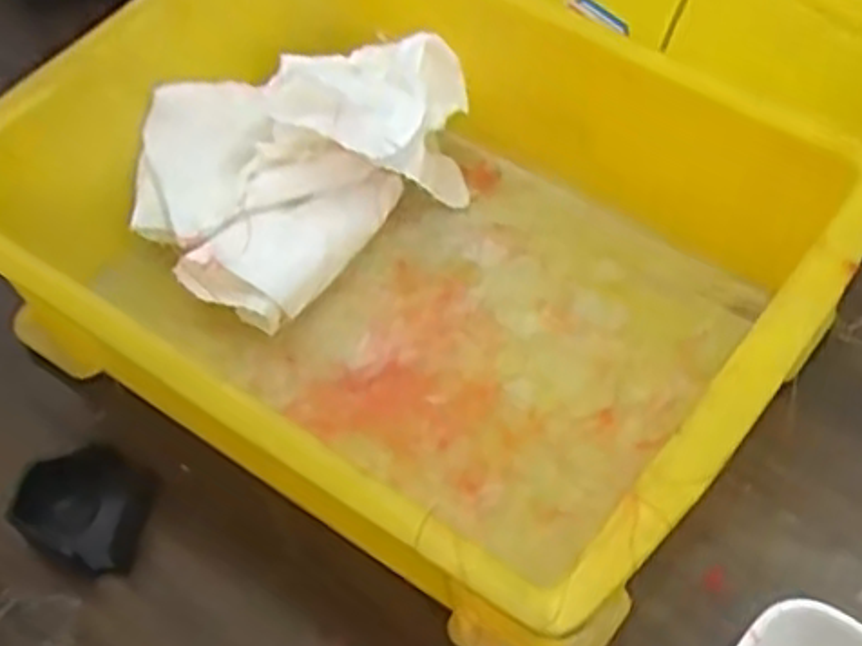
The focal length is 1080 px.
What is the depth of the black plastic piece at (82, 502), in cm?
34.1
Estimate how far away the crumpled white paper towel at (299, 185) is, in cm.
37.5
